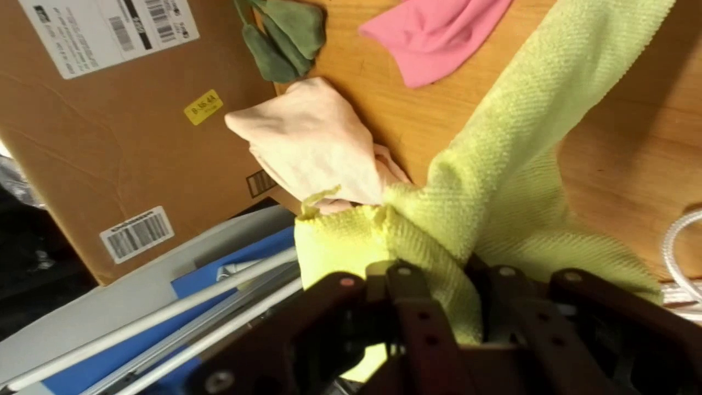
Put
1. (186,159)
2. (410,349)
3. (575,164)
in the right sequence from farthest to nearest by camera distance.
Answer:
(186,159)
(575,164)
(410,349)

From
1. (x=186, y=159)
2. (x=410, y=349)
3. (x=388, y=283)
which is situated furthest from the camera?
(x=186, y=159)

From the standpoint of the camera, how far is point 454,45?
31.1 centimetres

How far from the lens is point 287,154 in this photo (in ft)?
1.47

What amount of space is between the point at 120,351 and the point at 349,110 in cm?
158.2

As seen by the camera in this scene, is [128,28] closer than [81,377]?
Yes

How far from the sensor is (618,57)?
0.485 ft

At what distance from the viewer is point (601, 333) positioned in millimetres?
106

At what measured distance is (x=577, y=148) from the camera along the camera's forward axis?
29.1 cm

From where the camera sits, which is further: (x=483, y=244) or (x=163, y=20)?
(x=163, y=20)

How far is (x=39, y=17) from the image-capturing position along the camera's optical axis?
1.267 ft

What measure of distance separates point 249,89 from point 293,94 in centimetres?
10.7

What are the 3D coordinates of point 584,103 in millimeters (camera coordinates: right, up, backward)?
(91, 38, -158)

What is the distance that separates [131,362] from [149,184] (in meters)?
1.40

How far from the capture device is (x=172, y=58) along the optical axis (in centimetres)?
47.5

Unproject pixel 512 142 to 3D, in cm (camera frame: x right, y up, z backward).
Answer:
(5.9, 2.1, -14.8)

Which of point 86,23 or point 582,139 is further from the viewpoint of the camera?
point 86,23

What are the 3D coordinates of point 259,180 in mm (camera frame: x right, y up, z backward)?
(-143, 29, -611)

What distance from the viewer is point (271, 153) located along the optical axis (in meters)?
0.46

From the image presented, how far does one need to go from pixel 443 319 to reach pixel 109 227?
1.644ft

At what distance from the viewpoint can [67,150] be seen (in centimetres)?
43.3

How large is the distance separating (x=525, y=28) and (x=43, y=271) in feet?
3.35

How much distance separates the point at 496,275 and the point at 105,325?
1.56 meters
